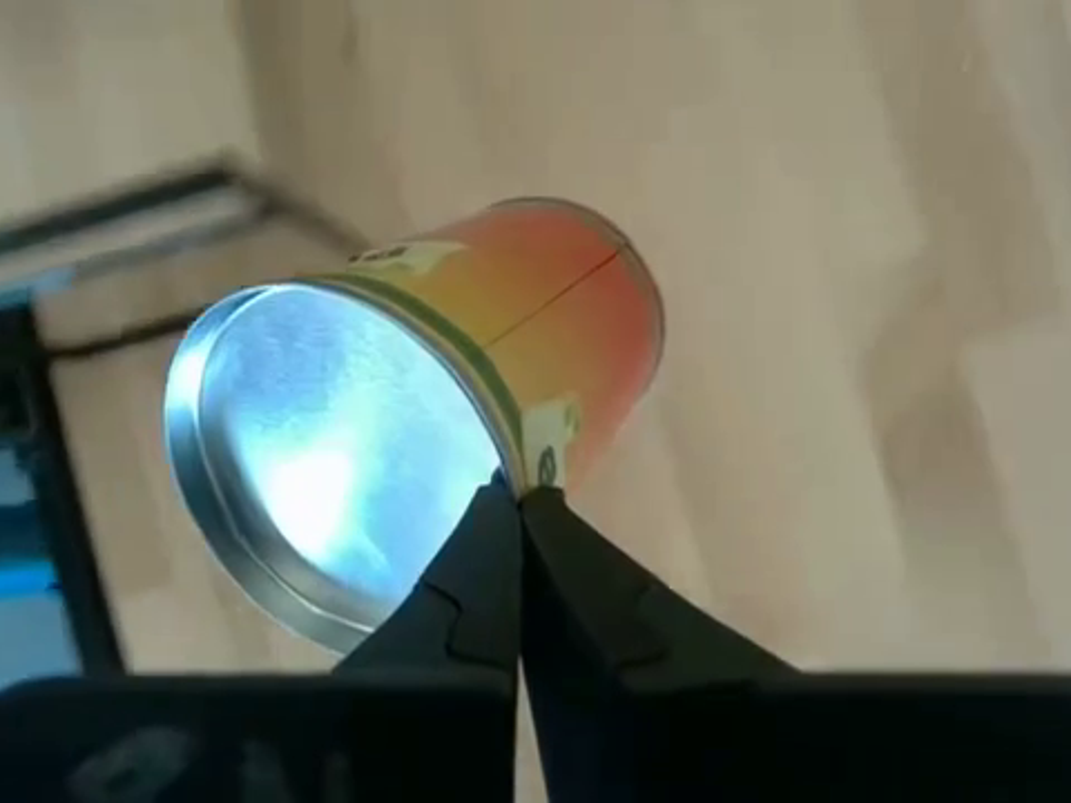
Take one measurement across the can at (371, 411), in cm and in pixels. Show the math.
Real size ~ 11.0 cm
Endpoints: (205, 533), (618, 232)
Apparent size = sqrt((618 - 205)**2 + (533 - 232)**2) = 511 px
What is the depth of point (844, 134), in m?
0.34
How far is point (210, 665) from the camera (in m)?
0.42
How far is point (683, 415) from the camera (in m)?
0.36
